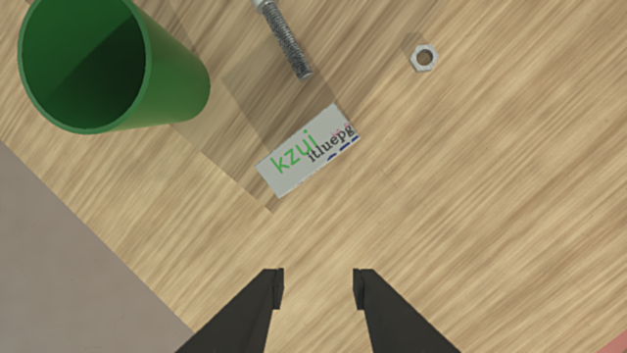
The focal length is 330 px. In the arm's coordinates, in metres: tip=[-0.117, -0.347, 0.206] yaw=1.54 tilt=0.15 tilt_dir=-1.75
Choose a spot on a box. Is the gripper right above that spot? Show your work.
Box: at (307, 151)
Where the gripper would land: (341, 213)
Gap right in the picture ≈ -0.017 m
Gap up in the picture ≈ 0.046 m
Picture right, in the arm's axes = (cos(yaw), sin(yaw)) = (cos(1.54), sin(1.54)) = (0.031, 1.000)
Picture up, in the arm's axes = (-sin(yaw), cos(yaw)) = (-1.000, 0.031)
Move = gap right × picture right + gap up × picture up = -0.017 × (0.031, 1.000) + 0.046 × (-1.000, 0.031) = (-0.047, -0.016) m
New position = tip + move = (-0.117, -0.347) + (-0.047, -0.016) = (-0.164, -0.363) m
Length of the move = √((-0.047)² + (-0.016)²) = 0.050 m
Lined up (within 0.02 m)? 0.050 ≥ 0.02, so no
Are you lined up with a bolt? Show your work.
Bolt: at (284, 37)
Where the gripper would land: (341, 213)
Gap right in the picture ≈ -0.039 m
Gap up in the picture ≈ 0.124 m
Picture right, in the arm's axes = (cos(yaw), sin(yaw)) = (cos(1.54), sin(1.54)) = (0.031, 1.000)
Picture up, in the arm's axes = (-sin(yaw), cos(yaw)) = (-1.000, 0.031)
Move = gap right × picture right + gap up × picture up = -0.039 × (0.031, 1.000) + 0.124 × (-1.000, 0.031) = (-0.125, -0.035) m
New position = tip + move = (-0.117, -0.347) + (-0.125, -0.035) = (-0.242, -0.382) m
Length of the move = √((-0.125)² + (-0.035)²) = 0.130 m
Lined up (within 0.02 m)? 0.130 ≥ 0.02, so no
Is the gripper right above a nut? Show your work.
Nut: at (427, 50)
Where the gripper would land: (341, 213)
Gap right in the picture ≈ 0.058 m
Gap up in the picture ≈ 0.113 m
Picture right, in the arm's axes = (cos(yaw), sin(yaw)) = (cos(1.54), sin(1.54)) = (0.031, 1.000)
Picture up, in the arm's axes = (-sin(yaw), cos(yaw)) = (-1.000, 0.031)
Move = gap right × picture right + gap up × picture up = 0.058 × (0.031, 1.000) + 0.113 × (-1.000, 0.031) = (-0.111, 0.062) m
New position = tip + move = (-0.117, -0.347) + (-0.111, 0.062) = (-0.228, -0.285) m
Length of the move = √((-0.111)² + 0.062²) = 0.127 m
Lined up (within 0.02 m)? 0.127 ≥ 0.02, so no
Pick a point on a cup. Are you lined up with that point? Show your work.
Cup: at (107, 67)
Where the gripper would land: (341, 213)
Gap right in the picture ≈ -0.157 m
Gap up in the picture ≈ 0.103 m
Picture right, in the arm's axes = (cos(yaw), sin(yaw)) = (cos(1.54), sin(1.54)) = (0.031, 1.000)
Picture up, in the arm's axes = (-sin(yaw), cos(yaw)) = (-1.000, 0.031)
Move = gap right × picture right + gap up × picture up = -0.157 × (0.031, 1.000) + 0.103 × (-1.000, 0.031) = (-0.108, -0.154) m
New position = tip + move = (-0.117, -0.347) + (-0.108, -0.154) = (-0.225, -0.501) m
Length of the move = √((-0.108)² + (-0.154)²) = 0.188 m
Lined up (within 0.02 m)? 0.188 ≥ 0.02, so no
